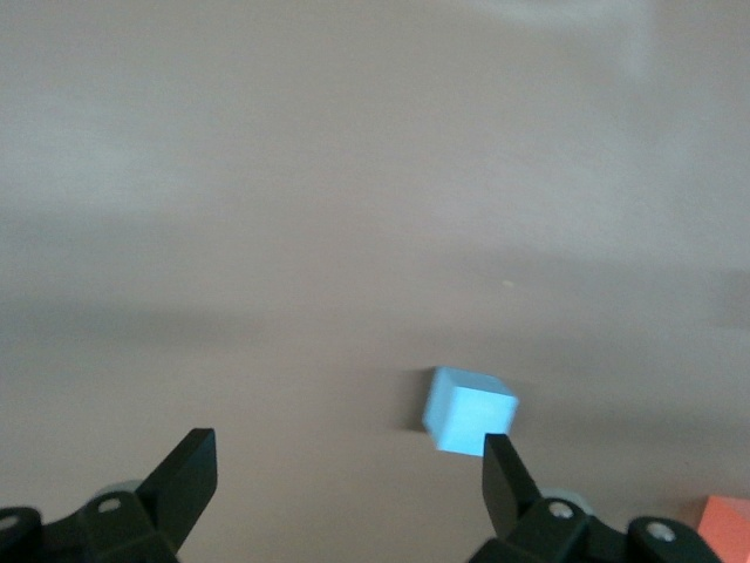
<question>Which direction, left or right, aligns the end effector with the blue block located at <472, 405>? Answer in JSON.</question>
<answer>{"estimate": "right"}</answer>
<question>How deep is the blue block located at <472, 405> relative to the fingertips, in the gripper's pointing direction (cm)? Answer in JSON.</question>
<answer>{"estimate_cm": 22.7}</answer>
